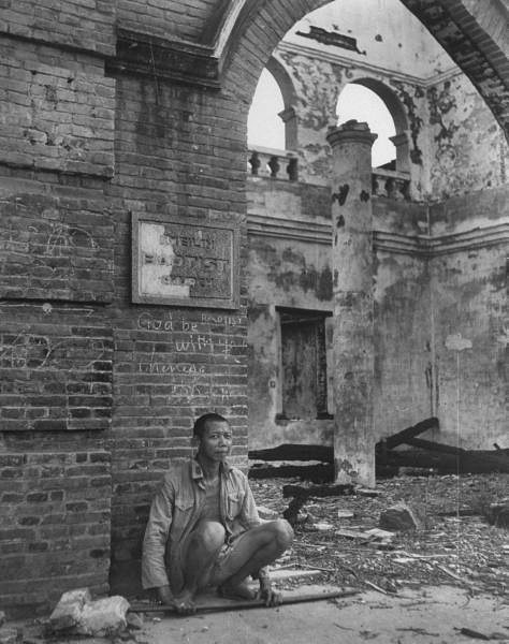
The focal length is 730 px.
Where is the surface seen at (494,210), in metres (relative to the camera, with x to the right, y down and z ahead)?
(4.59, -2.13, 13.98)

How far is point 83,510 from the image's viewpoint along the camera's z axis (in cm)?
466

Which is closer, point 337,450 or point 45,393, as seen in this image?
point 45,393

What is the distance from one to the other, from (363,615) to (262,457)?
25.5 feet

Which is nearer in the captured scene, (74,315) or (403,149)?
(74,315)

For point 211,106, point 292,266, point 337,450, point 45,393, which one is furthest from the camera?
point 292,266

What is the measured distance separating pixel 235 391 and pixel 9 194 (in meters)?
2.11

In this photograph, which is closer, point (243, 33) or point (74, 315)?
point (74, 315)

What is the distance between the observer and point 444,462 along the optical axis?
1271 centimetres

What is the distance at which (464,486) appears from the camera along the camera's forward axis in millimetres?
11203

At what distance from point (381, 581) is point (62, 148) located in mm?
3877

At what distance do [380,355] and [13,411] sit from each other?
10.5 meters

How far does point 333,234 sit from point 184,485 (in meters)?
7.24

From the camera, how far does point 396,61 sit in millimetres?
14883

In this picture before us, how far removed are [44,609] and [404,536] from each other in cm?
396

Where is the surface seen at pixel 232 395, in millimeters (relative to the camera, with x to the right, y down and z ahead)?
(-164, 549, 5449)

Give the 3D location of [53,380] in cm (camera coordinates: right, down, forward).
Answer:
(-128, 37, 465)

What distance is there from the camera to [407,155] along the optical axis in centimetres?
1498

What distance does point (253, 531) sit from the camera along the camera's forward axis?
15.9 feet

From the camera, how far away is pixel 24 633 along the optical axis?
419cm

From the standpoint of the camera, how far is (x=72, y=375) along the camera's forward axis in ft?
15.5

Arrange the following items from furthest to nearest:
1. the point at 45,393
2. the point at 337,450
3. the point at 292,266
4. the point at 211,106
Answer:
the point at 292,266 → the point at 337,450 → the point at 211,106 → the point at 45,393

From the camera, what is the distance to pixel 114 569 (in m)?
4.93
